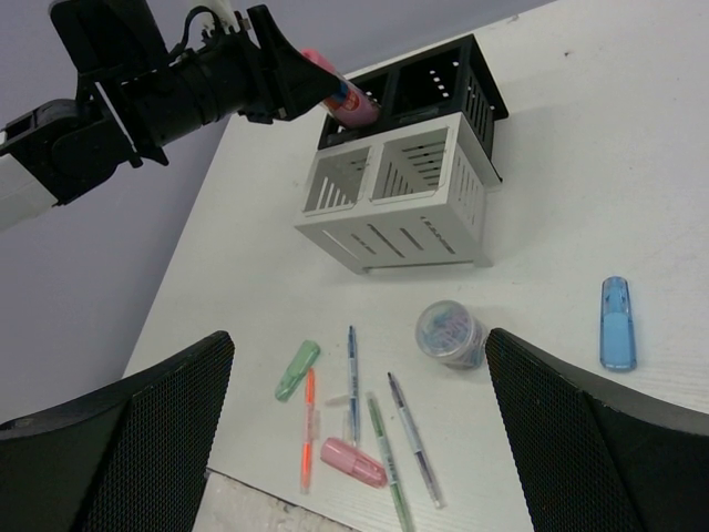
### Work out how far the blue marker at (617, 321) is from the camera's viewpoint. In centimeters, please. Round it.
I'd say 38 cm.

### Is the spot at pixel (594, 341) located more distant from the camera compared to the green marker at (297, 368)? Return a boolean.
False

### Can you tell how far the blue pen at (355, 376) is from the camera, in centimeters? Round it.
That's 51 cm.

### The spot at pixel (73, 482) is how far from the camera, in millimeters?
65 mm from the camera.

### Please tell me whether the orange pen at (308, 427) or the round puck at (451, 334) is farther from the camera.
The orange pen.

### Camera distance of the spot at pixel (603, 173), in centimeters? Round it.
Maybe 45 cm.

